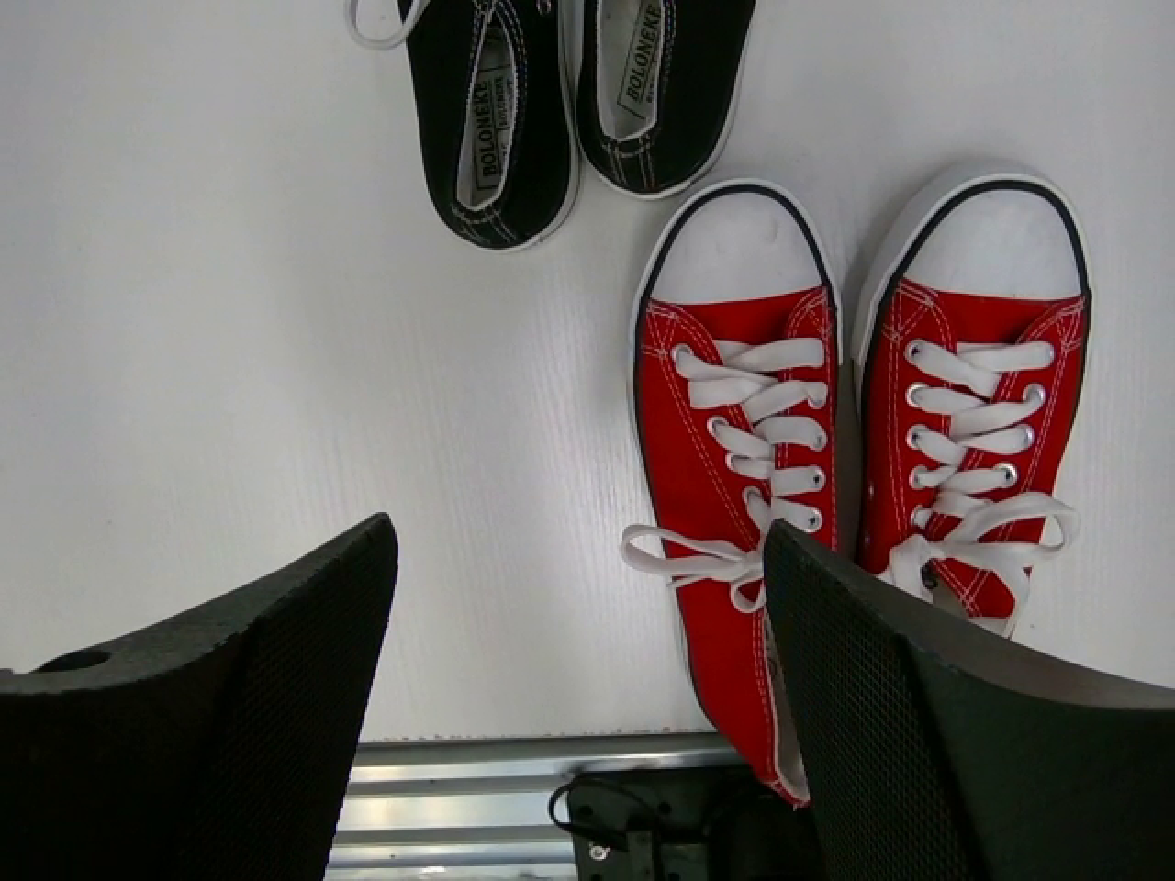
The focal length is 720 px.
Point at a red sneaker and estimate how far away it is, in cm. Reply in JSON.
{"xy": [737, 334], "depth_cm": 28.2}
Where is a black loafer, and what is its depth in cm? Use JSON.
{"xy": [663, 59], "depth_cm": 25.1}
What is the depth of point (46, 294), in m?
0.36
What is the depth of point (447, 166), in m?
0.27
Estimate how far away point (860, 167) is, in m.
0.30
